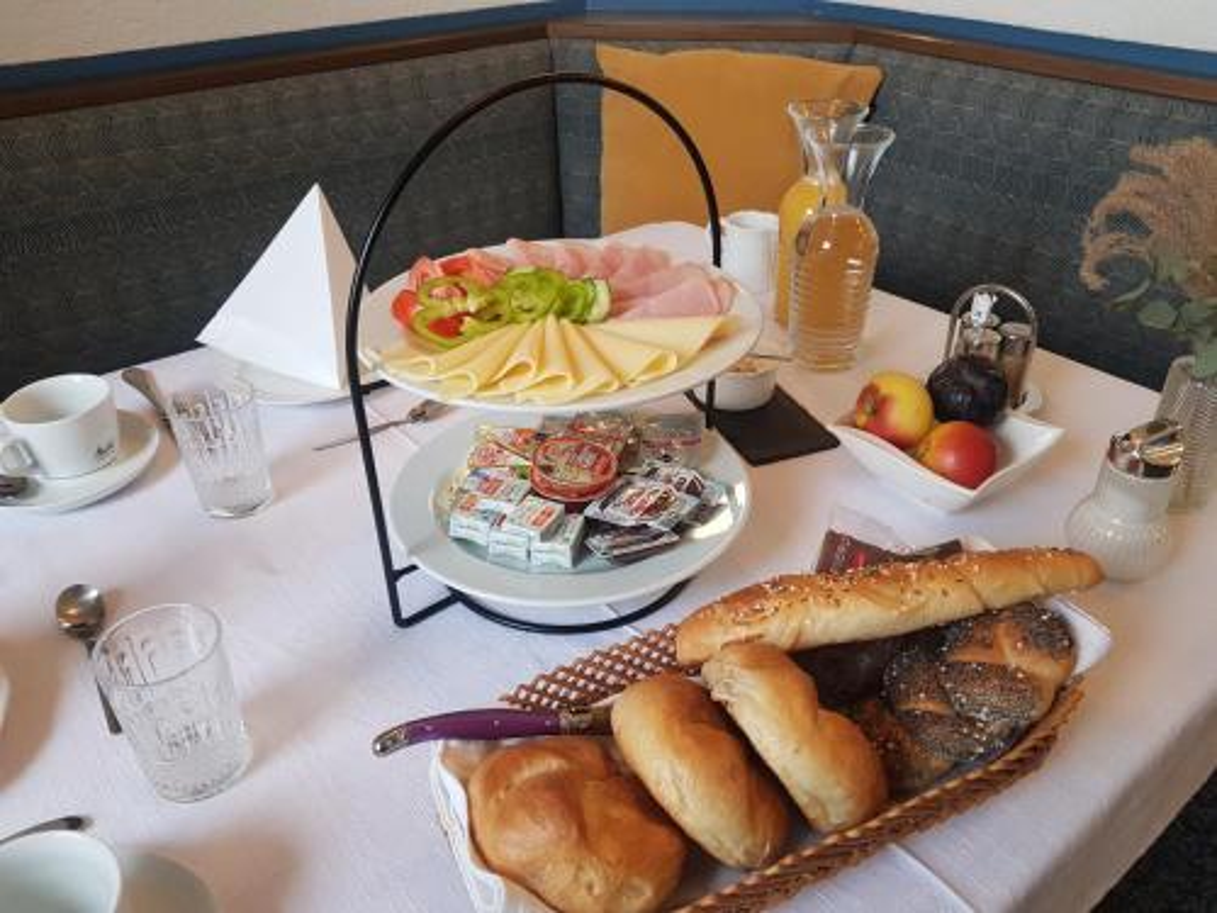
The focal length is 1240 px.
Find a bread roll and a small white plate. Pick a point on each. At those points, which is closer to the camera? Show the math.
Bread roll: at (882, 597), depth ≈ 72.0 cm
Small white plate: at (551, 585), depth ≈ 79.9 cm
Comparison: 72.0 < 79.9
Closer to the camera: bread roll
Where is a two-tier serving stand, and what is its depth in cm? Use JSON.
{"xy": [361, 390], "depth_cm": 84.3}
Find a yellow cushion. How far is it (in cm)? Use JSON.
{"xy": [714, 125], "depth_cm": 175.0}
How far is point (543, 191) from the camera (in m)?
1.949
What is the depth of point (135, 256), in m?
1.522
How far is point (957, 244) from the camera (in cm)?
171.7
